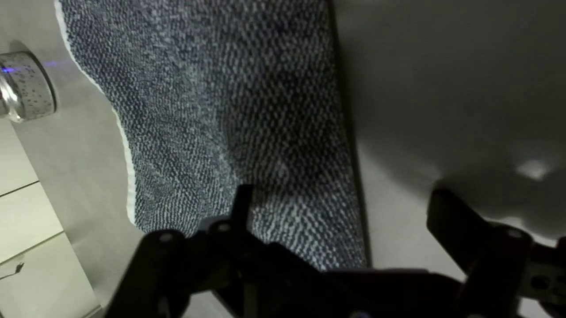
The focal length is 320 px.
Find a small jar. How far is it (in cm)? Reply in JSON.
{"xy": [31, 86], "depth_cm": 37.9}
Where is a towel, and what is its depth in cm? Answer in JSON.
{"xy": [283, 111], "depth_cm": 16.2}
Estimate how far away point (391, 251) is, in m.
0.194
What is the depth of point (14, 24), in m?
0.384
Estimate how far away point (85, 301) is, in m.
2.089
